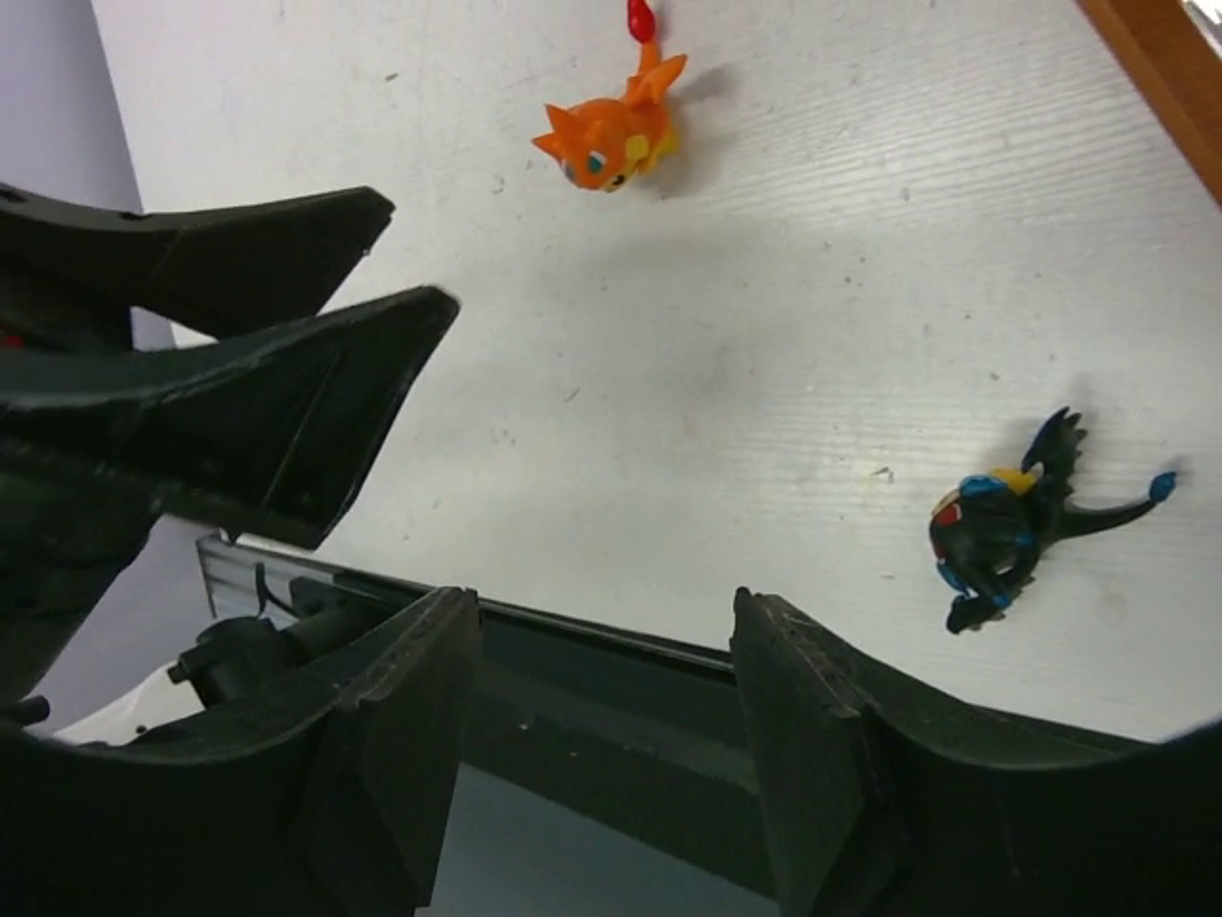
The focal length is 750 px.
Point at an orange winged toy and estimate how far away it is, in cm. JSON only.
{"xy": [604, 142], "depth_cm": 31.9}
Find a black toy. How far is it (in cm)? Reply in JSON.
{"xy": [1003, 516], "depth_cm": 26.4}
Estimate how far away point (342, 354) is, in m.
0.207
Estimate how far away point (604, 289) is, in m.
0.404
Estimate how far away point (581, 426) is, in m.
0.438
